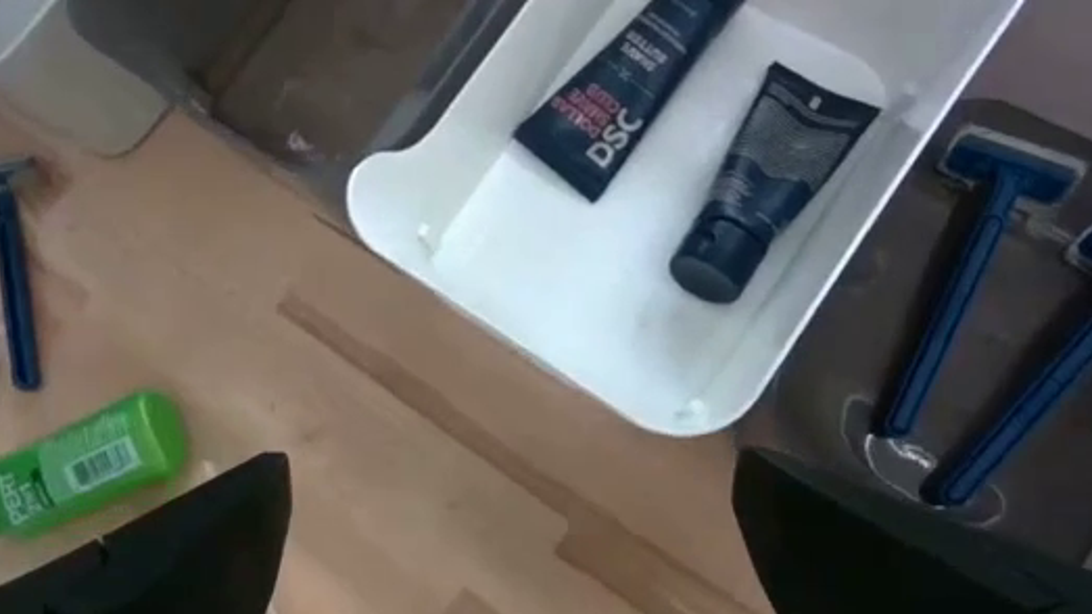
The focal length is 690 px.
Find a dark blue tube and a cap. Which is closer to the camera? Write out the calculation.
Dark blue tube: pixel (581, 134), depth ≈ 27.9 cm
Cap: pixel (721, 253), depth ≈ 24.3 cm
Depths: 24.3 < 27.9
Closer: cap
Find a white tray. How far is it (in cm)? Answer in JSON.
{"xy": [543, 262], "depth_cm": 28.1}
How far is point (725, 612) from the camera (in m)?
0.250
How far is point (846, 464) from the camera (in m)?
0.251
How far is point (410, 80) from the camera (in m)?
0.310
